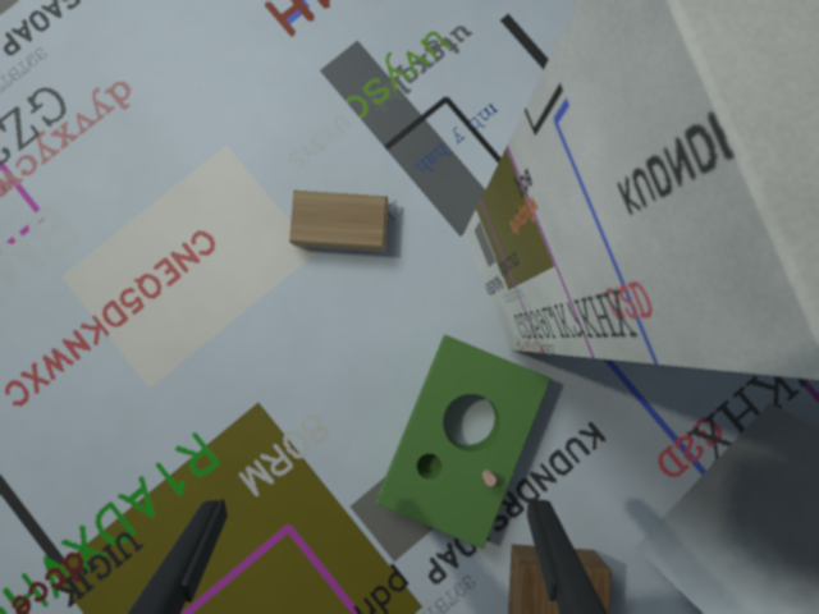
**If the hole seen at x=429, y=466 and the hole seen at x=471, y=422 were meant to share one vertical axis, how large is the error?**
about 0.027 m

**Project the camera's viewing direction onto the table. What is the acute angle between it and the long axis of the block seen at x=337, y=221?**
about 82 deg

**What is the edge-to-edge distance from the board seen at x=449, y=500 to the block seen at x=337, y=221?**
about 0.050 m

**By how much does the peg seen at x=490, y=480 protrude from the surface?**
about 0.008 m

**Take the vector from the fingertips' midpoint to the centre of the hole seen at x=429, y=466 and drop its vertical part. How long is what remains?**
about 0.020 m

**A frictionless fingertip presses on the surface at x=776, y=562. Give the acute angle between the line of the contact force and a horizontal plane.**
about 38 deg

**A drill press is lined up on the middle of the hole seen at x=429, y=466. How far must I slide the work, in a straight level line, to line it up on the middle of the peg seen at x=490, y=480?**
about 0.027 m

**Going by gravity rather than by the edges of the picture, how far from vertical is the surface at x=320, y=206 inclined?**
about 90 deg

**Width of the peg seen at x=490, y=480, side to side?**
about 0.005 m

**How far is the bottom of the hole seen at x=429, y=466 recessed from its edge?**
about 0.010 m

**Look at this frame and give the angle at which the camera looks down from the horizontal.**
about 86 deg

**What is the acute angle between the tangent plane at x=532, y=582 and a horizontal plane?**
about 0 deg

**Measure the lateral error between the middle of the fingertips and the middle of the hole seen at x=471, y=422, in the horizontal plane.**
about 0.039 m

